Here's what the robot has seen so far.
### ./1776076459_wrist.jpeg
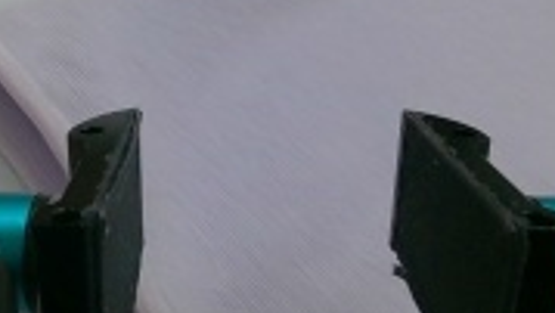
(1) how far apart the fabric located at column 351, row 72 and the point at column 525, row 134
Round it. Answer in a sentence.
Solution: distance from the fabric located at column 351, row 72 to the point at column 525, row 134 is roughly 6 cm
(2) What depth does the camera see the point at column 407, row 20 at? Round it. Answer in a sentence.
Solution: The camera sees the point at column 407, row 20 at a depth of 26 cm.
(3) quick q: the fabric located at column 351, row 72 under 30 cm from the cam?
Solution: yes
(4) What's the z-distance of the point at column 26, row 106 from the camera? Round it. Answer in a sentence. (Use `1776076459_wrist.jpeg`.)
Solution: The camera is separated from the point at column 26, row 106 by 18 cm.
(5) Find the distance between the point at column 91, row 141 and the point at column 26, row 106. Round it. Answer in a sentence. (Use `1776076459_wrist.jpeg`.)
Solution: The vector from the point at column 91, row 141 to the point at column 26, row 106 has a length of 10 cm.
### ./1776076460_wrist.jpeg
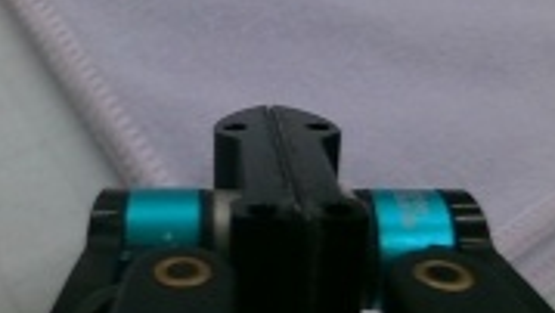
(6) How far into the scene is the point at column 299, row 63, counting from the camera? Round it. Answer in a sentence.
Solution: The point at column 299, row 63 appears at a camera distance of 17 cm.
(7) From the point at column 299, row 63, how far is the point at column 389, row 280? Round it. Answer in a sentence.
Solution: The vector from the point at column 299, row 63 to the point at column 389, row 280 has a length of 10 cm.
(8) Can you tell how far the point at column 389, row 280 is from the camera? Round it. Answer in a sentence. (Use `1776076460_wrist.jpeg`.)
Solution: The distance between the lens and the point at column 389, row 280 is 7 cm.
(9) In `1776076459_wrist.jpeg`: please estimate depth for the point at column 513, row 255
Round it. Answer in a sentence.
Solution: The distance between the lens and the point at column 513, row 255 is 8 cm.
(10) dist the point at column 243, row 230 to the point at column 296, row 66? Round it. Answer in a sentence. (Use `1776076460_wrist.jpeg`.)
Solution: Measured in 3D, the distance from the point at column 243, row 230 to the point at column 296, row 66 is 9 cm.
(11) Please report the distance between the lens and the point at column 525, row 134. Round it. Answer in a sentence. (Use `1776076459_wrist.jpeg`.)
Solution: Relative to the camera, the point at column 525, row 134 sits at a depth of 23 cm.
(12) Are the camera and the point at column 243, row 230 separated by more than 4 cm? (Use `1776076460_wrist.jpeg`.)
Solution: yes
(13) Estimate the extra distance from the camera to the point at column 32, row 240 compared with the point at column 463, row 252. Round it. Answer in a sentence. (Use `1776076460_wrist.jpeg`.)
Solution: Compared with the point at column 463, row 252, the point at column 32, row 240 is farther from the lens by 4 cm.
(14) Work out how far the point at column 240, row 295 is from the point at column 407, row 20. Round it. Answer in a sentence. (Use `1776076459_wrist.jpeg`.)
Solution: The estimated distance from the point at column 407, row 20 to the point at column 240, row 295 is 15 cm.
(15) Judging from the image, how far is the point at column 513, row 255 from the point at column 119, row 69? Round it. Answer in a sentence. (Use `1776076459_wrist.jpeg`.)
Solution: The estimated distance from the point at column 119, row 69 to the point at column 513, row 255 is 15 cm.
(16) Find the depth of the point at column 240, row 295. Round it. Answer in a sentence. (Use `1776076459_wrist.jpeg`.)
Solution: The photo places the point at column 240, row 295 at a depth of 16 cm.
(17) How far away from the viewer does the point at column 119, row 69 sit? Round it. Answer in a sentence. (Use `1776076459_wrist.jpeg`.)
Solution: Looking through the camera, the point at column 119, row 69 is about 20 cm away.
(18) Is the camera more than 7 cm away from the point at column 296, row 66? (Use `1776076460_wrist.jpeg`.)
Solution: yes
